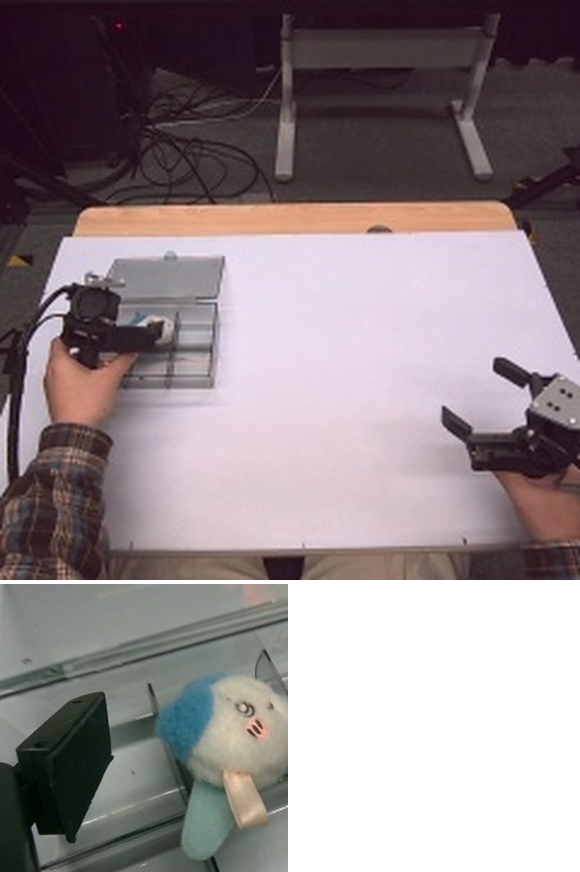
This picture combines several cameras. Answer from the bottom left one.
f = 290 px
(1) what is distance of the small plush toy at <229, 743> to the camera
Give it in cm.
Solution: 10.0 centimetres
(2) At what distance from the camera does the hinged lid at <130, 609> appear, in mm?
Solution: 180 millimetres
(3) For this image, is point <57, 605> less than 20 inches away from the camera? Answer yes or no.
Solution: yes
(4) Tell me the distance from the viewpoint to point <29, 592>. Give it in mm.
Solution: 192 millimetres
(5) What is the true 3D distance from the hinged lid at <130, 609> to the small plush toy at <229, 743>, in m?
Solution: 0.119 metres
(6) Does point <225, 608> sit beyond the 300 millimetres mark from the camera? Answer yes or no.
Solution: no
